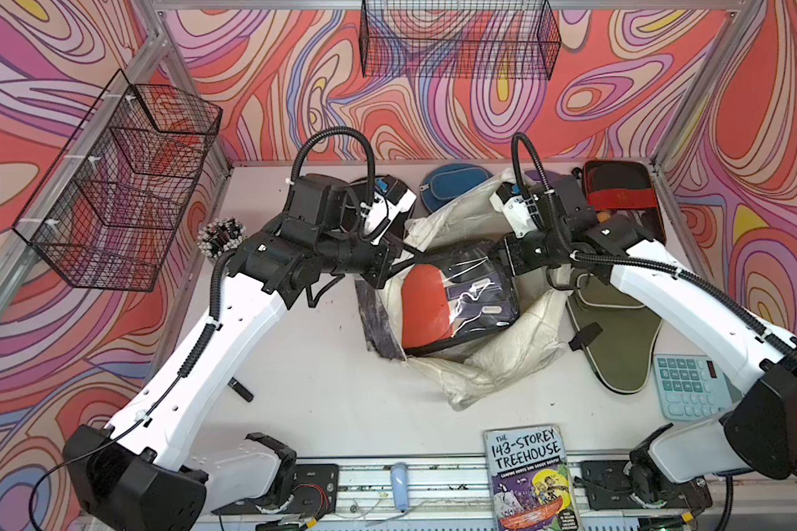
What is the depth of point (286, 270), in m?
0.489
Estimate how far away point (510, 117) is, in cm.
116.3
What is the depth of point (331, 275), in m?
0.591
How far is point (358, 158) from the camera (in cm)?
125.5
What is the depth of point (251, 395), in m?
0.839
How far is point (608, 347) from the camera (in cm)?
88.4
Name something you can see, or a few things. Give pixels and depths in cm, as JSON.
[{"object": "treehouse paperback book", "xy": [531, 466], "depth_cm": 74.6}]
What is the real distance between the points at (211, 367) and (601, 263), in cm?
44.7
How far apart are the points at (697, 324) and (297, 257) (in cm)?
43.3
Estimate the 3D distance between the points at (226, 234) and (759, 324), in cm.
83.7
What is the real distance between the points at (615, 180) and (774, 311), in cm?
43.0
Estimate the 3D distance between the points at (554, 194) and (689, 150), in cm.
72.8
